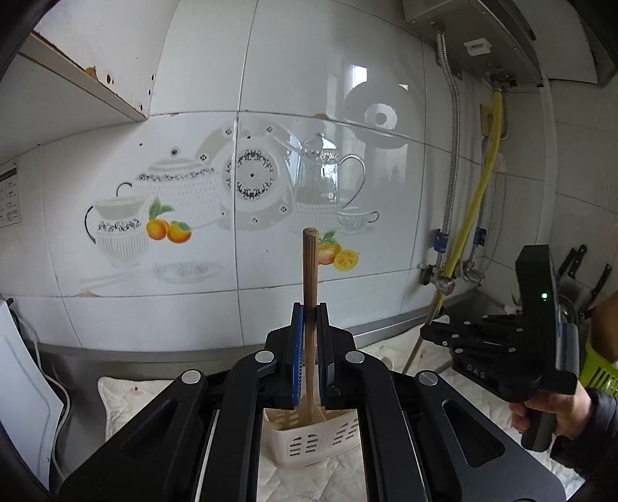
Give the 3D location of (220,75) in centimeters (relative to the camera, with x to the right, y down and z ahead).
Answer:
(-12.0, -23.0, 23.4)

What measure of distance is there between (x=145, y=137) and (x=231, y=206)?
15.6 cm

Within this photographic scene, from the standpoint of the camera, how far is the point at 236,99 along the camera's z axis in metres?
0.255

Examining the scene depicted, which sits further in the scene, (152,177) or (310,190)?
(310,190)

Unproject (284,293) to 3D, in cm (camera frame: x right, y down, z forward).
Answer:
(-4.3, 6.8, 36.7)

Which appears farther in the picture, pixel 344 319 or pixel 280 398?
pixel 344 319

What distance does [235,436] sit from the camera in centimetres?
4.2

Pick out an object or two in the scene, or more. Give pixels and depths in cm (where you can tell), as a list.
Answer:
- green basket [603, 371]
- cream slotted utensil holder [305, 440]: 21.9 cm
- wooden spatula [310, 267]

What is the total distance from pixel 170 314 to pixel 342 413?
0.279 meters

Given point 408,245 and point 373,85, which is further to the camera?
point 408,245

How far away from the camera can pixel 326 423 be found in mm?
216

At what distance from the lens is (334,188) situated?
1.130ft

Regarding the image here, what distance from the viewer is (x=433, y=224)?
0.446 meters

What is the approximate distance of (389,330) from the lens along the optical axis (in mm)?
456

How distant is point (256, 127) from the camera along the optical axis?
0.278m

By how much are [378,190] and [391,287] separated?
0.196m

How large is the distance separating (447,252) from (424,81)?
0.378m

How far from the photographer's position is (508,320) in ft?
0.581
